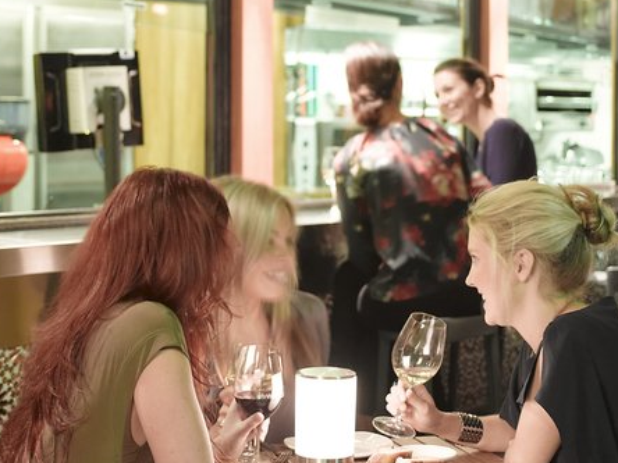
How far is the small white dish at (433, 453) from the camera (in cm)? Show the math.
Edge pixels: (402, 453), (461, 454)
Real size ≈ 11.9 cm
Size in the image = √((461 − 402)² + (454 − 453)²) = 59 px
Focal length ≈ 1220 px
Distance = focal length × real size / size in the image = 1220 × 11.9 / 59 = 246.1 cm
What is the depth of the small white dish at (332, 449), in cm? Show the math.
Edge pixels: (283, 444), (394, 444)
Real size ≈ 23.0 cm
Size in the image = 394 − 283 = 111 px
Distance = focal length × real size / size in the image = 1220 × 23.0 / 111 = 252.8 cm
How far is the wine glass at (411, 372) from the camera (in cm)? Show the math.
Edge pixels: (429, 314), (394, 436)
Real size ≈ 26.0 cm
Size in the image = √((429 − 394)² + (436 − 314)²) = 127 px
Distance = focal length × real size / size in the image = 1220 × 26.0 / 127 = 249.8 cm
